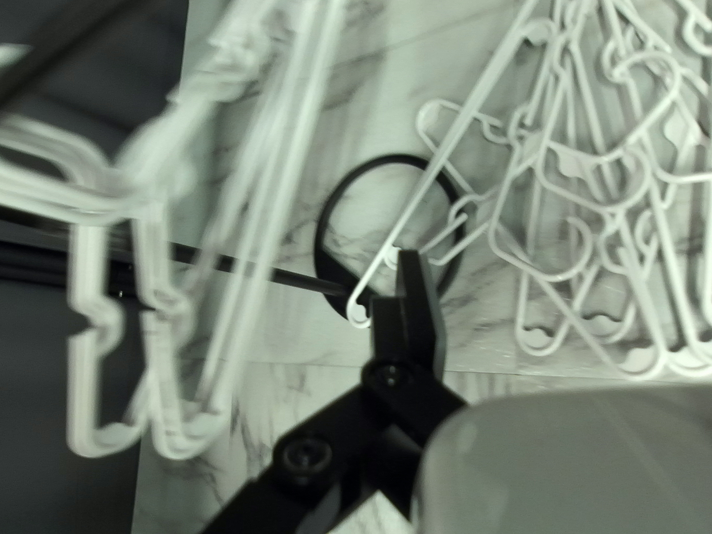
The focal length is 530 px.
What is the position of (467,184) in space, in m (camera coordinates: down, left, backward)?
(-0.067, -0.090, -0.444)

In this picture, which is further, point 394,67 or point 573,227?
point 394,67

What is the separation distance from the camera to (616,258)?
14.23 inches

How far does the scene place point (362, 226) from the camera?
508 millimetres

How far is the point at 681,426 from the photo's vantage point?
77mm

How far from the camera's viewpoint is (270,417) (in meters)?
0.55

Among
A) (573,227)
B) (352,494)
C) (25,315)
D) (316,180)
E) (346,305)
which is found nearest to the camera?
(352,494)

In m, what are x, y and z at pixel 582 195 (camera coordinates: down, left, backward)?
(-0.050, -0.158, -0.383)

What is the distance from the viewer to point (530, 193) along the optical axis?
16.12 inches

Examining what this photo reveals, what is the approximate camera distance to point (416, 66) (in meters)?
0.49

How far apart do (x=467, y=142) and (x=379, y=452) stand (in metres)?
0.38

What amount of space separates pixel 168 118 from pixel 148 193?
0.04 meters

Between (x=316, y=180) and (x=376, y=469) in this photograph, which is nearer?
(x=376, y=469)

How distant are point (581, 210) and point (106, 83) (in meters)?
0.69

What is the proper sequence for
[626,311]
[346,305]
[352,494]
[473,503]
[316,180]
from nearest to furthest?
[473,503] → [352,494] → [626,311] → [346,305] → [316,180]

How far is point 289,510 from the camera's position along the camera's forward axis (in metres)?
0.09

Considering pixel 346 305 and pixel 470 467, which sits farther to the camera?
pixel 346 305

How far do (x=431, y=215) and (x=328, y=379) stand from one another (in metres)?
0.18

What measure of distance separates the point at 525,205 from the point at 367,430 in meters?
0.34

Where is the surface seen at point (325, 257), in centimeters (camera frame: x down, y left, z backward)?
(-0.9, 2.9, -52.6)

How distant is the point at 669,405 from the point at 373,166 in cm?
44.4

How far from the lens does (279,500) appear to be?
3.59 inches

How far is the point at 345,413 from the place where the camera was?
105 mm
